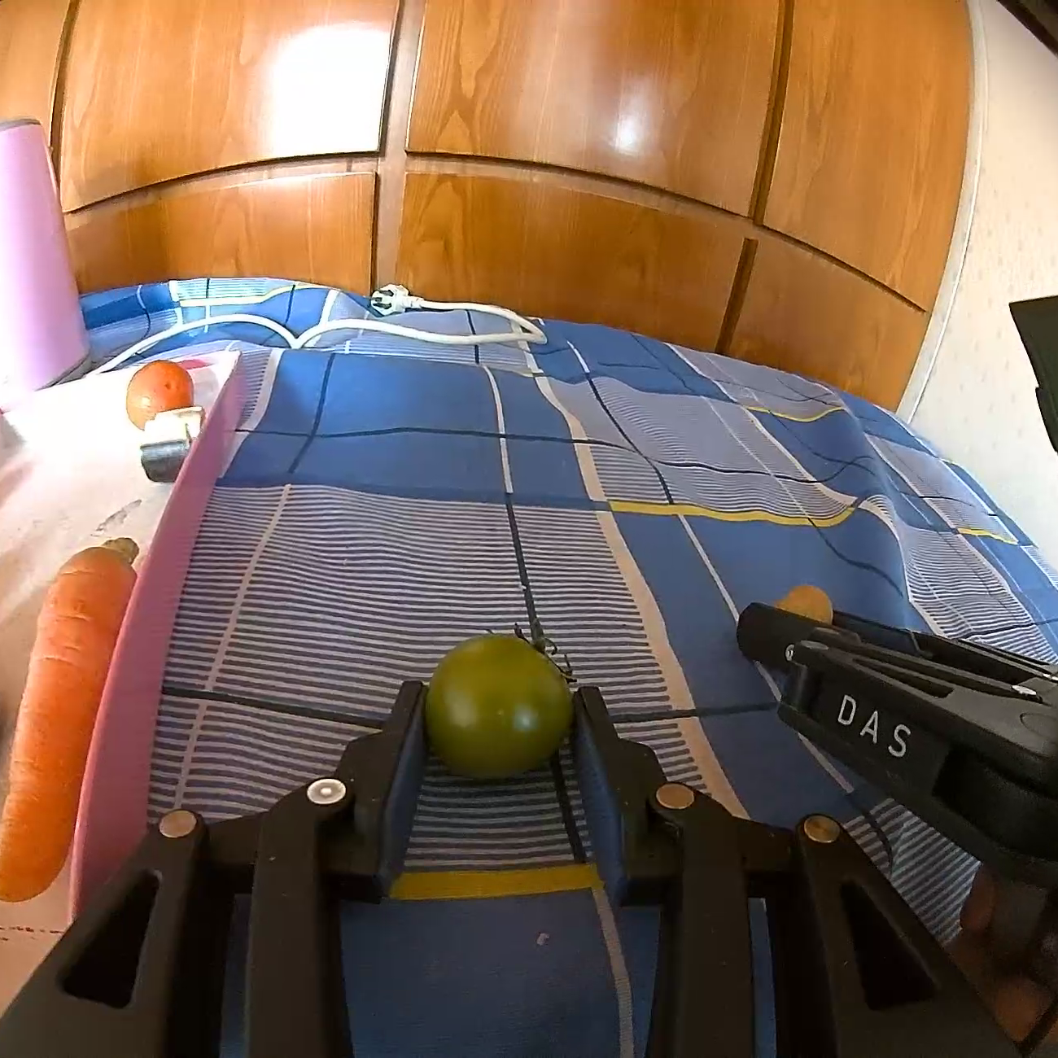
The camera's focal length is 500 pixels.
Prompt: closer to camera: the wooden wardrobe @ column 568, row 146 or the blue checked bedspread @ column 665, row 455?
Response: The blue checked bedspread, it seems.

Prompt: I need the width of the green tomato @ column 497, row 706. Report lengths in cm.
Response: About 3 cm.

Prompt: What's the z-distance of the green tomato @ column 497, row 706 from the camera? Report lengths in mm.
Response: About 102 mm from the camera.

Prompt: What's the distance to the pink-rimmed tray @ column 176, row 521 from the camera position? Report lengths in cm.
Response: 13 cm from the camera.

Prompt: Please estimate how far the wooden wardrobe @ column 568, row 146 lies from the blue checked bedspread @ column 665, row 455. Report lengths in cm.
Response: Best guess: 35 cm.

